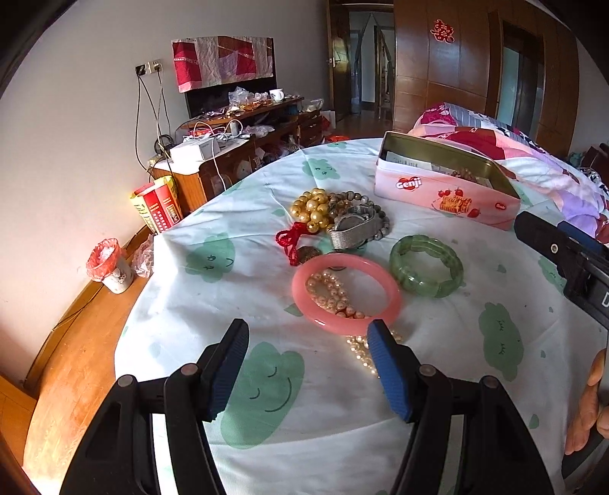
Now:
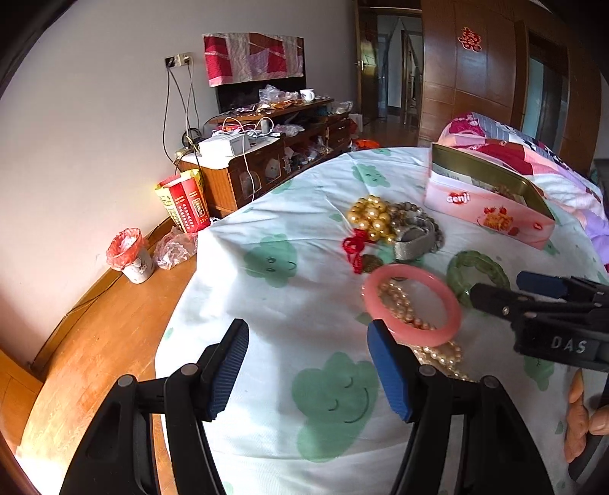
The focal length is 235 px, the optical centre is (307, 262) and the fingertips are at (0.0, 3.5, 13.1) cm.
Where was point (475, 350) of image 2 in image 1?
[420, 338]
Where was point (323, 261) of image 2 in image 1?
[259, 256]
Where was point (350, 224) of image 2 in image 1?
[292, 218]
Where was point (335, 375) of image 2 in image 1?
[260, 364]
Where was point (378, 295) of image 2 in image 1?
[309, 285]
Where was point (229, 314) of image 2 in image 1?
[168, 310]
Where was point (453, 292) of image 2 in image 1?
[394, 279]
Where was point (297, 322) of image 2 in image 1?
[227, 314]
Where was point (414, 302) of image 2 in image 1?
[351, 291]
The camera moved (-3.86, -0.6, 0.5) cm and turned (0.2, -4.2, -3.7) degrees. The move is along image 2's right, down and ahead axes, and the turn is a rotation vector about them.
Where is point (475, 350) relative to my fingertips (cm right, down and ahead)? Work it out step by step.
In image 1: (420, 338)
Lens distortion: too large to triangulate
Depth ~ 12.9 cm
Right of the camera ~ 12.2 cm
Down from the camera ~ 6.4 cm
Offset = (right, down, depth) - fingertips = (12.2, 6.4, 12.9) - (0.0, 3.5, 13.1) = (12.2, 2.9, -0.2) cm
Between the fingers? no
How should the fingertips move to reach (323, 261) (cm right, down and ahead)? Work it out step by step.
In image 1: (259, 256)
Lens distortion: small
With the camera's turn undone = (259, 256) rotated by (-0.2, 4.2, 3.7) degrees = (277, 254)
Disparity in x = 277 - 323 = -46 px
Pixels from centre = 277 - 307 = -30 px
Depth = (focal length * move right - pixels from centre * move ahead) / disparity = (235 * (-3.86) - (-30) * 0.5) / (-46) = (-907.1 - (-15)) / (-46) = -892.1 / (-46) = 19.4 cm
Right of the camera = (x - centre x) * depth / focal length = (323 - 307) * 19.4 / 235 = 1.3 cm
Down from the camera = (y - centre y) * depth / focal length = (261 - 262) * 19.4 / 235 = -0.1 cm
Offset = (right, down, depth) - fingertips = (1.3, -0.1, 19.4) - (0.0, 3.5, 13.1) = (1.3, -3.6, 6.3) cm
Between the fingers? no
